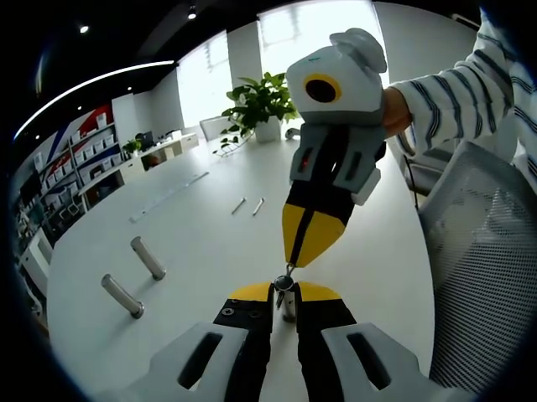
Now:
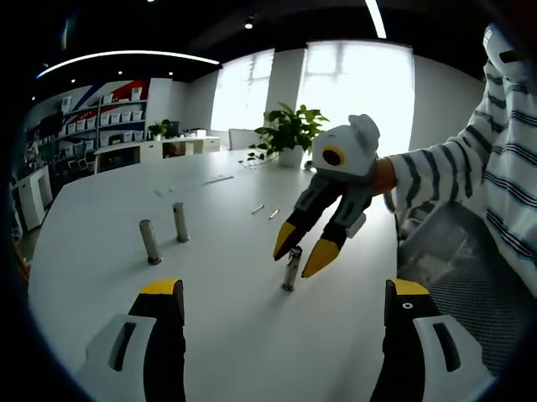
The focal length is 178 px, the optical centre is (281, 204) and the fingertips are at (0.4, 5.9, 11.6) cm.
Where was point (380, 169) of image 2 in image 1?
[390, 101]
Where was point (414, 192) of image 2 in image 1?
[434, 129]
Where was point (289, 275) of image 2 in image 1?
[287, 308]
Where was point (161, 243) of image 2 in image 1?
[138, 288]
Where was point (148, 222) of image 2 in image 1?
[108, 277]
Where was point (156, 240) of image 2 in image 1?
[127, 292]
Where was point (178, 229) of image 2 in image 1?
[149, 268]
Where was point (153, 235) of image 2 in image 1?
[121, 289]
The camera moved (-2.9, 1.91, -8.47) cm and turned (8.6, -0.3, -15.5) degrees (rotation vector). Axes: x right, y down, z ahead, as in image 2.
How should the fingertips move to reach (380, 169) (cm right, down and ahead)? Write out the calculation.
Match in image 1: (390, 101)
Lens distortion: too large to triangulate
Depth by eye ≈ 21.9 cm
Right of the camera ≈ 13.9 cm
Down from the camera ≈ -5.0 cm
Offset = (right, down, depth) - fingertips = (13.9, -5.0, 21.9) - (0.4, 5.9, 11.6) = (13.5, -10.9, 10.3) cm
Is that point where the fingertips would close? no
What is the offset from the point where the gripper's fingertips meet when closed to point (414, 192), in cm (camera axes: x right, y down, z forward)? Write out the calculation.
Match in image 1: (434, 129)
Lens distortion: too large to triangulate
Depth by eye ≈ 22.0 cm
Right of the camera ≈ 20.6 cm
Down from the camera ≈ -2.0 cm
Offset = (right, down, depth) - fingertips = (20.6, -2.0, 22.0) - (0.4, 5.9, 11.6) = (20.2, -7.9, 10.4) cm
Is that point where the fingertips would close? no
